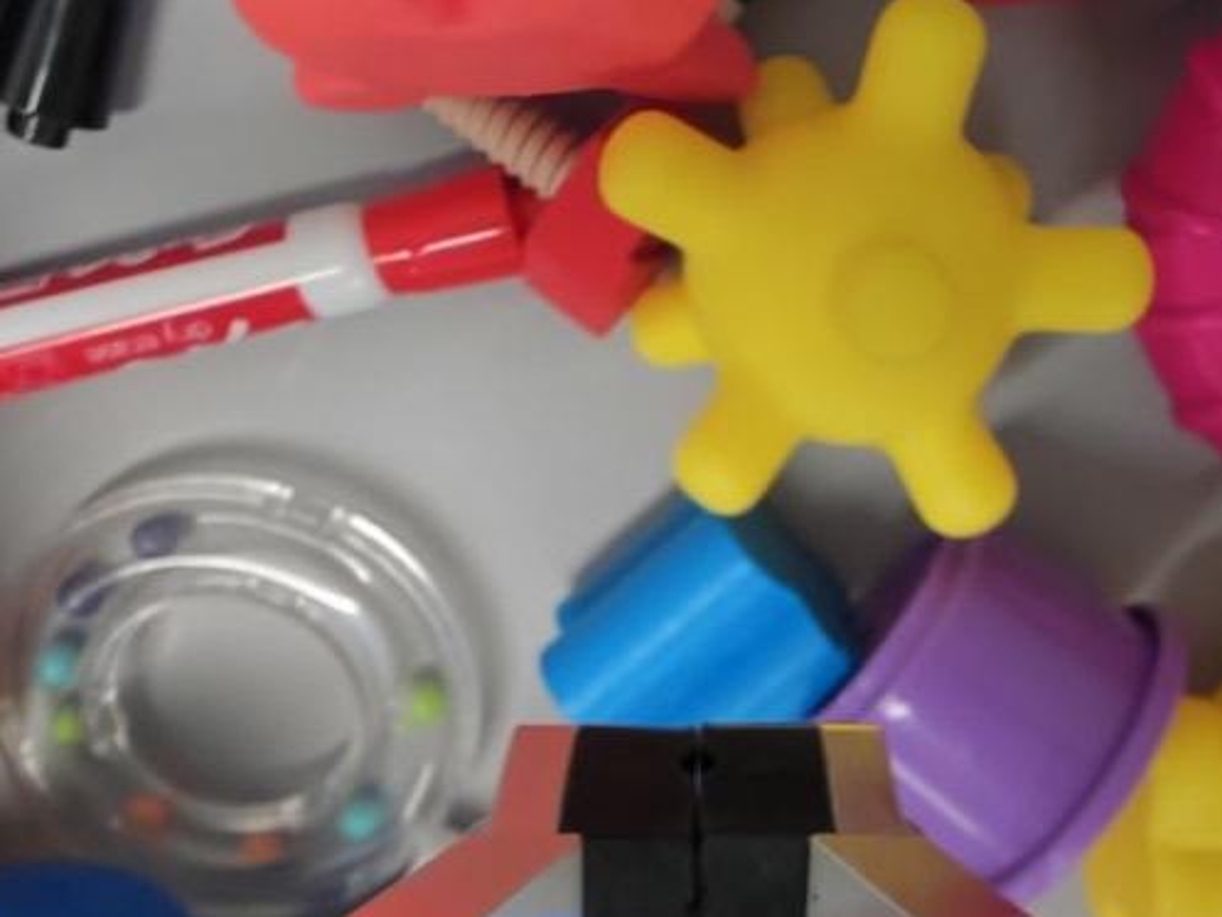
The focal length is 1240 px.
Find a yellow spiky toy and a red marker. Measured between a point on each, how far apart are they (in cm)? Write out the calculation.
Yellow spiky toy: pixel (866, 259), depth ≈ 15.8 cm
Red marker: pixel (30, 333), depth ≈ 19.4 cm
Difference across the image ≈ 12.6 cm
Depth difference = 19.4 − 15.8 = 3.6 cm
Distance = √(difference across the image² + depth difference²) = √(12.6² + 3.6²) = 13.1 cm
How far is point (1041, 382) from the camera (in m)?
0.216
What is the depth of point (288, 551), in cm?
21.7
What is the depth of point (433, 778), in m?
0.229
